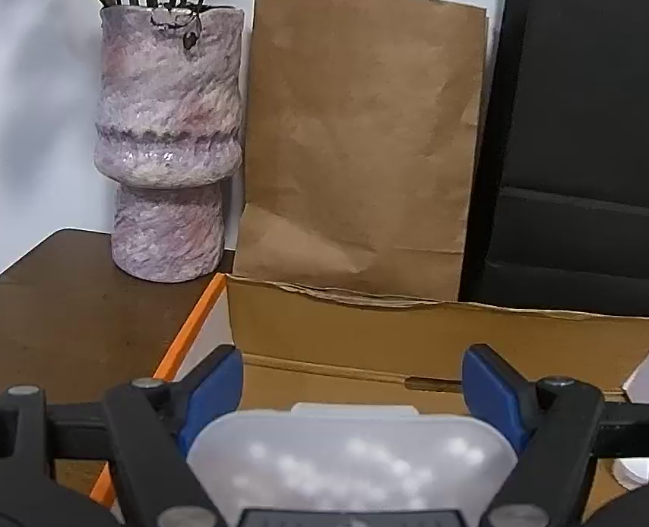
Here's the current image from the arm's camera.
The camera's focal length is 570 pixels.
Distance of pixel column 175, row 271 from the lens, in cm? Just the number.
49.4
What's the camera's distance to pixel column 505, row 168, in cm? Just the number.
42.2
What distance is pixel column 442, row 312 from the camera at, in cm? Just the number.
37.1
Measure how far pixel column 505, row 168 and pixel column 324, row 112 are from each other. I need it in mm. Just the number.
160
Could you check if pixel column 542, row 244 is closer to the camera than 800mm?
yes
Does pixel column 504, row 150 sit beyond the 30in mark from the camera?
no
